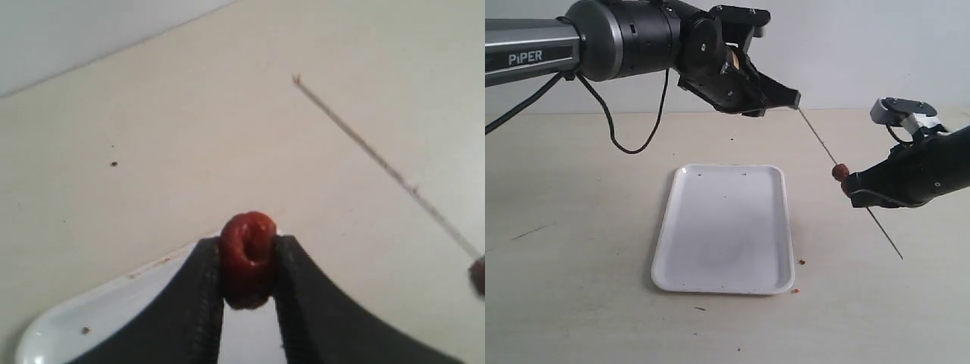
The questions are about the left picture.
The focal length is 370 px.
Q: How far from the camera would you say the surface at 361,205 is? Answer in cm. No need to be exact. Digits only.
A: 31
Q: Depth estimate for the thin grey metal skewer near 364,148, please. Answer in cm. No need to be exact. Digits only.
A: 33
Q: what is distance of the surface at 185,47 to the camera
Answer in cm. No need to be exact. Digits only.
A: 37
Q: The surface at 247,77 to the surface at 361,205, how far? Answer in cm. No need to be exact. Digits only.
A: 16
Q: depth from camera for the surface at 247,77
Answer in cm. No need to be exact. Digits only.
A: 36
Q: What's the camera depth reading for the surface at 77,68? Answer in cm. No need to be exact. Digits only.
A: 35
